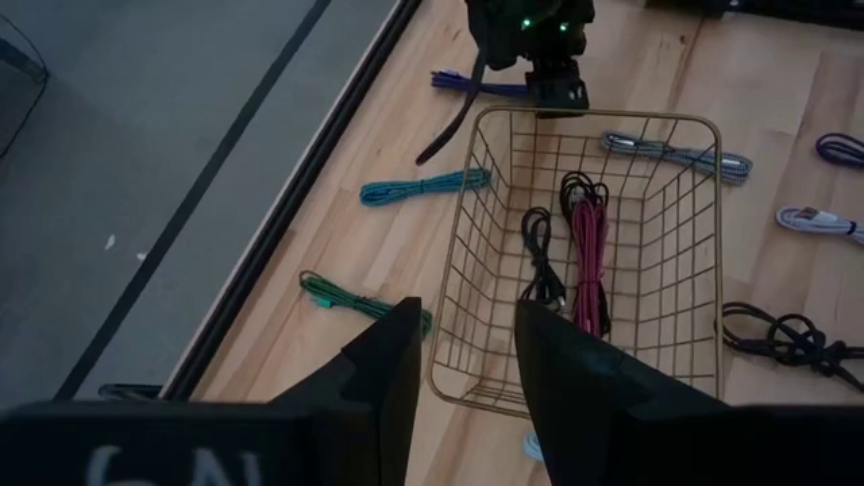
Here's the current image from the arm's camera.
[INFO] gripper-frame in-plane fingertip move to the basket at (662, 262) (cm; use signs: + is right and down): [23.5, 12.2]
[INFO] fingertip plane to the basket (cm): 34.3
